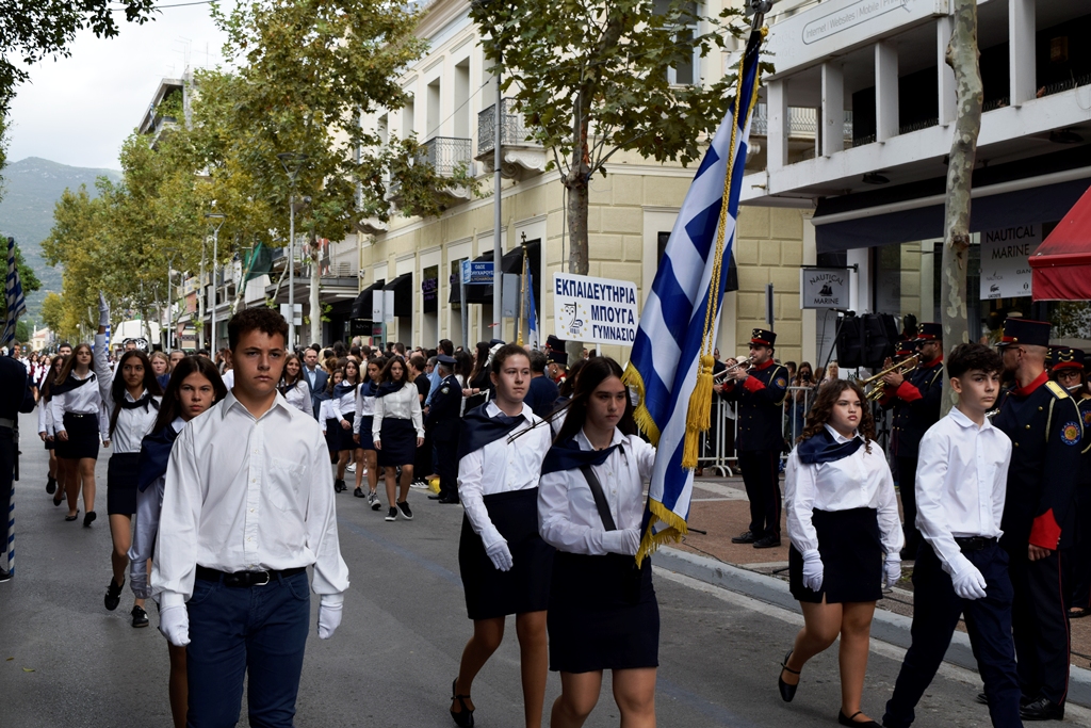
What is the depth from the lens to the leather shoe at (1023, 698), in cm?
660.0
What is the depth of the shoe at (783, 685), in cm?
660.0
